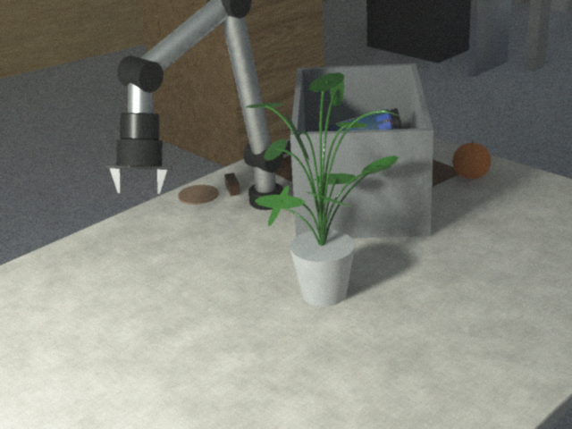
dist the spot at (x=26, y=207) to the coaster at (x=197, y=194)? around 1.89 m
Please compute the straight-line distance between the block at (x=231, y=184) and the spot at (x=242, y=14). around 0.41 m
What's farther from the viewpoint: the spot at (x=235, y=15) or the coaster at (x=197, y=194)? the coaster at (x=197, y=194)
How far does the spot at (x=222, y=9) lie from the point of view of this shot? around 1.60 m
I want to know how far the block at (x=231, y=184) is from the camera. around 1.89 m
